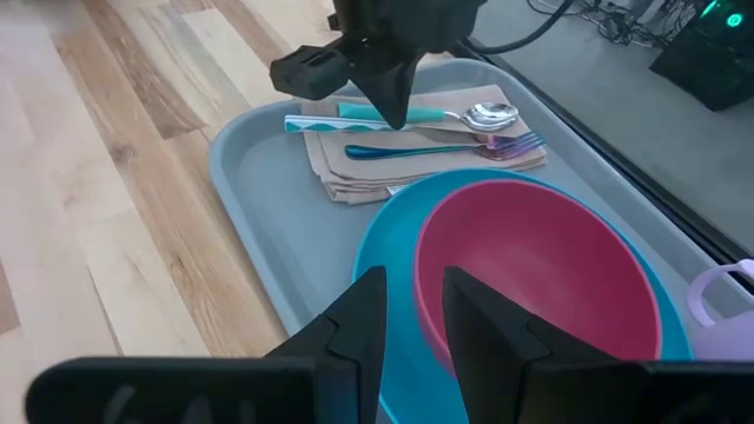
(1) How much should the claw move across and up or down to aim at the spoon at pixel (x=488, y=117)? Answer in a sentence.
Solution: For the TCP to aim directly at the spoon at pixel (x=488, y=117), the required in-plane correction is 10.9 cm right and 0.7 cm up.
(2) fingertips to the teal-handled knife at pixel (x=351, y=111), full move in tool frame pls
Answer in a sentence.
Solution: The move that takes the tool tip to the teal-handled knife at pixel (x=351, y=111), in its own frame, is 3.9 cm left, 1.7 cm up and 29.8 cm forward.
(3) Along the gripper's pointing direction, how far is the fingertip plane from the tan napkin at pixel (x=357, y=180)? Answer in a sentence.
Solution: The approach depth from the fingertips to the tan napkin is about 23.5 cm.
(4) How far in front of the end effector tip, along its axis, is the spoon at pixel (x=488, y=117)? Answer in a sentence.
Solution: Along where the gripper points, the separation between its tips and the spoon at pixel (x=488, y=117) is 33.7 cm.
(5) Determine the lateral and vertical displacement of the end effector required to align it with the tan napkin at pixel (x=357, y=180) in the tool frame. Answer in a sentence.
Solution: The alignment correction needed for the tan napkin at pixel (x=357, y=180) in gripper coordinates is 3.1 cm left and 3.7 cm down.
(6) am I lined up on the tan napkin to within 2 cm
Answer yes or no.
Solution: No
